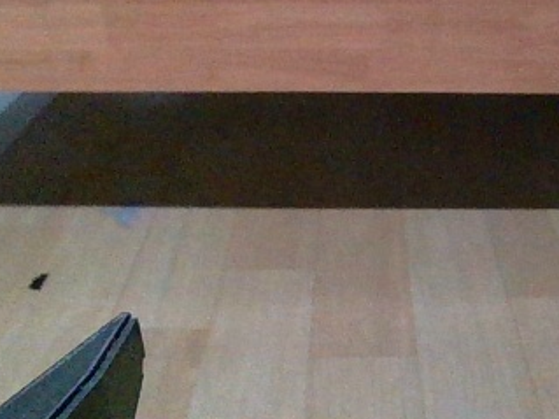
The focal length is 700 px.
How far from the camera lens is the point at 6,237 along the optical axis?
107.1cm

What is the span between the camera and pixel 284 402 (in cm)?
78.6

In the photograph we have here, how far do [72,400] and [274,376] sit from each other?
76.3cm

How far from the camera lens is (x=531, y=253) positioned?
0.972 m

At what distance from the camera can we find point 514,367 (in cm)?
80.1

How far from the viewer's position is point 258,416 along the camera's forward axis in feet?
2.535

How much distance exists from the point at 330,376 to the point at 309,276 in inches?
7.23

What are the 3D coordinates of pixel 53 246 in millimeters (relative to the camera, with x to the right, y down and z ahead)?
(-320, 52, 1046)

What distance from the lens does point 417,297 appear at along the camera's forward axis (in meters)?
0.919

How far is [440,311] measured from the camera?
0.893 metres

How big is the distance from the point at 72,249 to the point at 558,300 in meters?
0.677

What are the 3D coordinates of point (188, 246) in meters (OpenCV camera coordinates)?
(-0.130, 0.053, 1.048)

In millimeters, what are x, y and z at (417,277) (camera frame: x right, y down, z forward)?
(192, 94, 952)

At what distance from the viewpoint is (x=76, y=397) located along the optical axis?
0.086 meters

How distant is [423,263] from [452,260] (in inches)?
1.69

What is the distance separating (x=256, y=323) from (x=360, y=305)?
0.445 feet

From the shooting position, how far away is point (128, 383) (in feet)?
0.326
